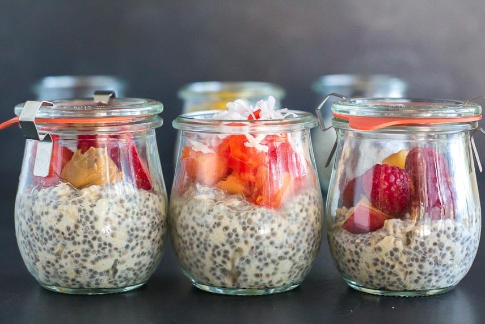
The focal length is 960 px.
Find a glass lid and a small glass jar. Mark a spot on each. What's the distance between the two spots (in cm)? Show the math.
Glass lid: at (97, 108), depth: about 44.7 cm
Small glass jar: at (91, 195), depth: about 43.9 cm
Gap in the image plane: about 4.0 cm
Depth gap = 44.7 - 43.9 = 0.8 cm
Total distance = sqrt(gap in the image plane^2 + depth gap^2) = sqrt(4.0^2 + 0.8^2) = 4.1 cm
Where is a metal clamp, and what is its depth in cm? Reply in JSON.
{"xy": [35, 135], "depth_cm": 44.4}
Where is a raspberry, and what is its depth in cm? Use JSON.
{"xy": [430, 184], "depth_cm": 43.6}
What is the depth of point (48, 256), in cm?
44.5
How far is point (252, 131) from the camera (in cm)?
44.0
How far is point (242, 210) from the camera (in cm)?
43.6
